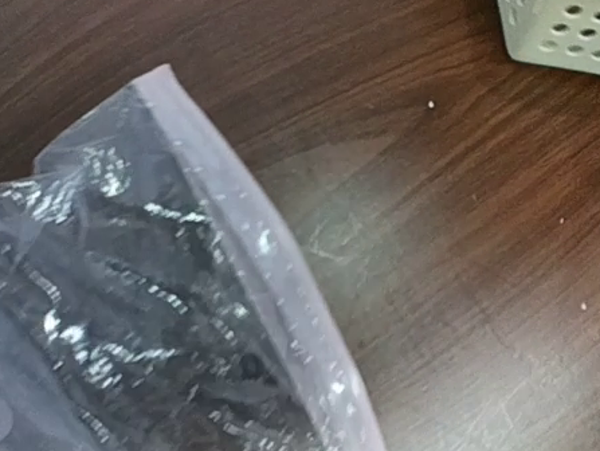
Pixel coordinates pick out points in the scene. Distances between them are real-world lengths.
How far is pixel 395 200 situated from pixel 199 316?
0.313ft

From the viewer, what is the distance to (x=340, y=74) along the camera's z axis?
0.675 ft

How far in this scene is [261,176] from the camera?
195 millimetres

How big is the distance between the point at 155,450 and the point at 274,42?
19.4 centimetres

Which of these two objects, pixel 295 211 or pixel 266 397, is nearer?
pixel 266 397

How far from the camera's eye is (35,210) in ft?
0.574

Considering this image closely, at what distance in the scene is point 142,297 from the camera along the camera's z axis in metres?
0.173

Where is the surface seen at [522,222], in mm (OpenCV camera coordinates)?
(102, -4, 190)

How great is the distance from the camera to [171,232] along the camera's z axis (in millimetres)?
173

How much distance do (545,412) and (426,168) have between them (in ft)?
0.407

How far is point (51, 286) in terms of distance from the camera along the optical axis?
0.563 ft

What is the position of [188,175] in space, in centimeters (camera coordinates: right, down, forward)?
(-4.3, -2.0, 17.0)

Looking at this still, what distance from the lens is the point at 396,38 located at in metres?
0.210

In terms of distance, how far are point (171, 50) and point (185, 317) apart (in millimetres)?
132

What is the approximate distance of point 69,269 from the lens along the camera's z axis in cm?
17.3

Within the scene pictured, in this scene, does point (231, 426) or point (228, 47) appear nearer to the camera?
point (231, 426)
